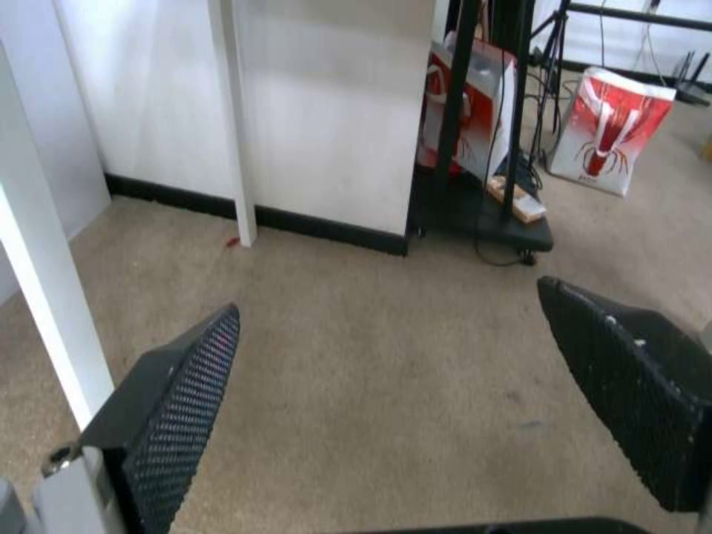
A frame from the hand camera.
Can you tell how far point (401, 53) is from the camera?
I'd estimate 781 millimetres.

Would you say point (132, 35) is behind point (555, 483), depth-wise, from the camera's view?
yes

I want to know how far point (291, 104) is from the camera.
Maybe 870 millimetres.

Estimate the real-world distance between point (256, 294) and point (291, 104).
Close to 355 millimetres.

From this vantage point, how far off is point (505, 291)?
Its depth is about 968 millimetres.

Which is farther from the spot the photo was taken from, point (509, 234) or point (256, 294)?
Point (509, 234) is more distant.

